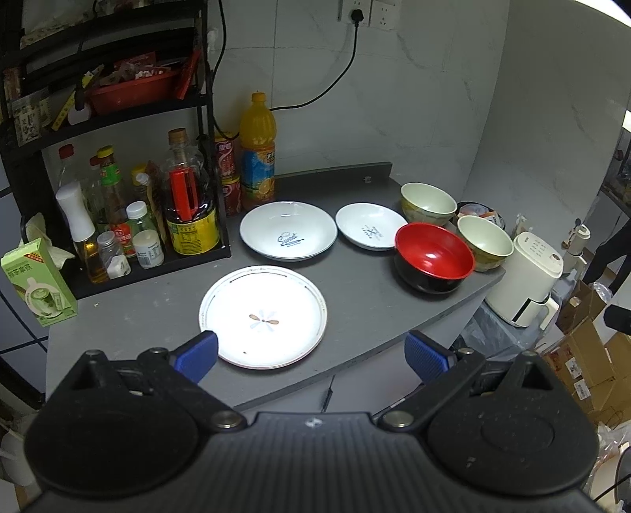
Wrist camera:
Calculate the distance from the grey counter at (355,300) to the orange drink bottle at (257,154). roughly 0.356 meters
Is the breadth of the orange drink bottle at (257,154) smaller than 0.1 meters? yes
